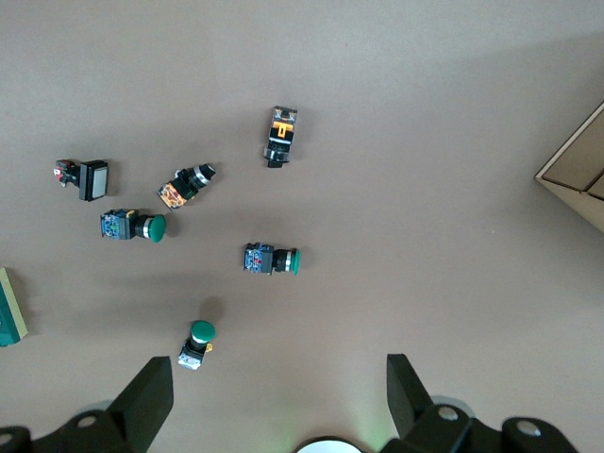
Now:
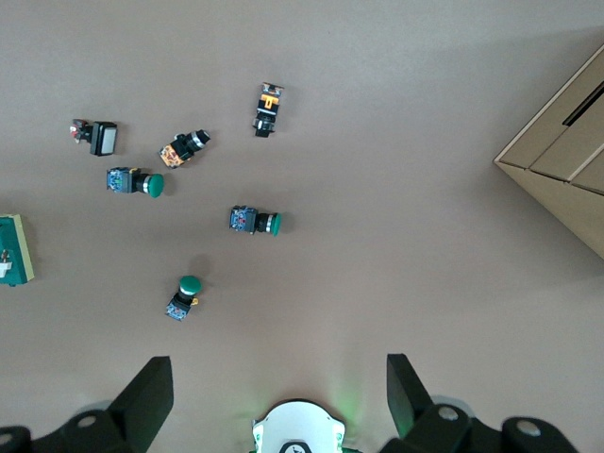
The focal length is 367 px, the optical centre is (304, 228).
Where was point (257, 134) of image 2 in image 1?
[269, 165]
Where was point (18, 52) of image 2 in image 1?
out of view
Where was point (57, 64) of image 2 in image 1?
[31, 99]
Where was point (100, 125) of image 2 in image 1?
[88, 166]
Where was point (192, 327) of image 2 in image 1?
[207, 373]
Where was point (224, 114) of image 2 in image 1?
[229, 144]
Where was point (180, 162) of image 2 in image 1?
[183, 202]
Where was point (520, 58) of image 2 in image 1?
[566, 61]
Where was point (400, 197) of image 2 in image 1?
[432, 223]
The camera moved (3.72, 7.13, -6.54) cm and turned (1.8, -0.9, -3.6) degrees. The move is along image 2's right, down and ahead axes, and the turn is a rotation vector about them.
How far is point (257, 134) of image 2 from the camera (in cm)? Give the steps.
Same point in image 1: (269, 165)
Lens distortion: small
With the camera's turn undone = (269, 165) rotated by (-1.8, 0.9, 3.6) degrees = (279, 175)
Disparity in y = 175 - 134 = 41 px
Pixels from centre = 175 - 228 = -53 px
Depth = (focal length × move down - pixels from centre × move ahead) / disparity = (367 × 7.13 - (-53) × (-6.54)) / 41 = (2616.71 - 346.62) / 41 = 2270.09 / 41 = 55.4 cm
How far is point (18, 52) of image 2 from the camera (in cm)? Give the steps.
Same point in image 1: out of view, so can't triangulate
Estimated depth ≈ 53.3 cm
